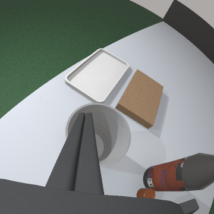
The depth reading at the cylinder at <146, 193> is 197mm.
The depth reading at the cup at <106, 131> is 232mm.
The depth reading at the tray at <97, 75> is 330mm.
